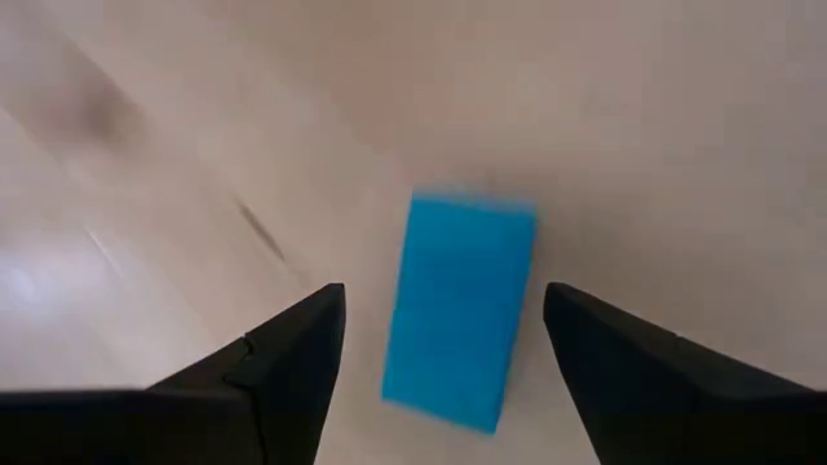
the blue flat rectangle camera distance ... 11.8 cm.
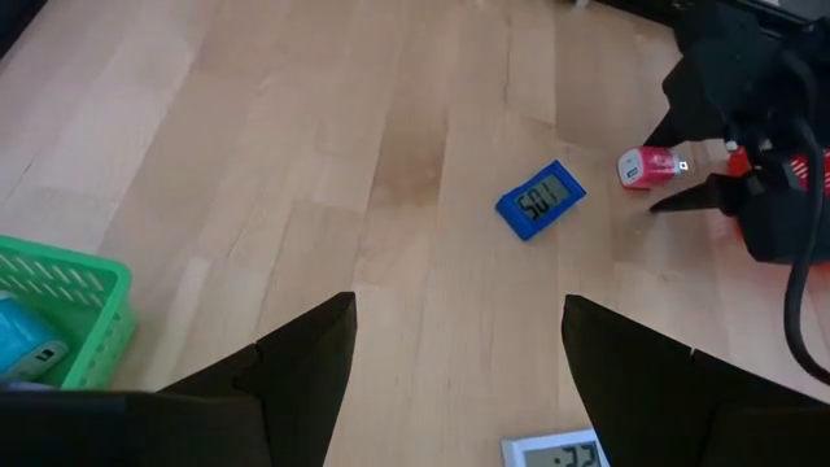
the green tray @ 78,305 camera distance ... 21.1 cm.
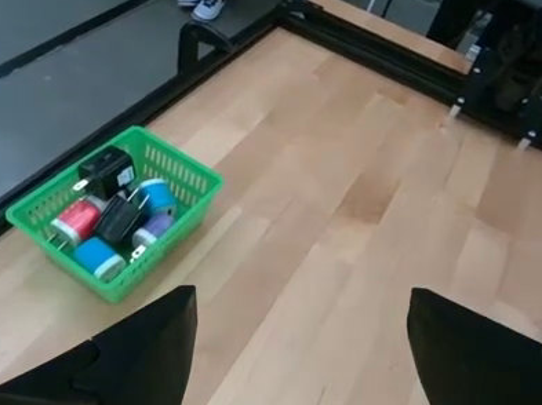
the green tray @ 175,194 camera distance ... 45.4 cm.
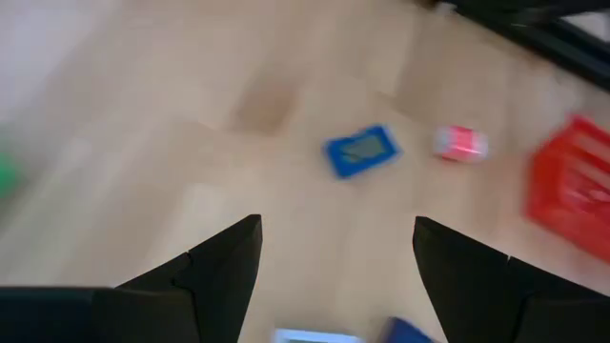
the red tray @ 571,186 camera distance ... 29.3 cm.
